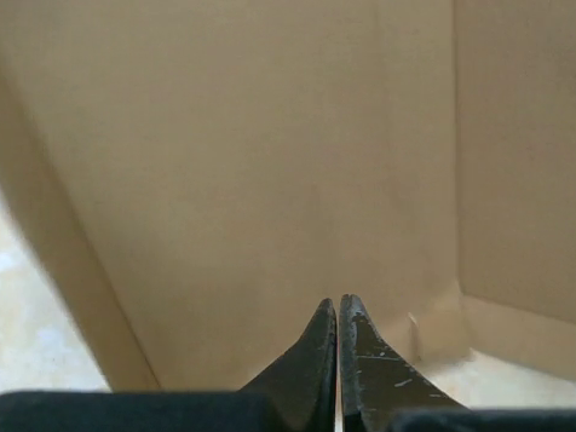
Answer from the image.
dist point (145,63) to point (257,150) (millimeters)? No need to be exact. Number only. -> 47
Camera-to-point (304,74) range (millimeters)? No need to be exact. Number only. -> 184
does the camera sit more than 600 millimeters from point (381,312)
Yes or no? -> no
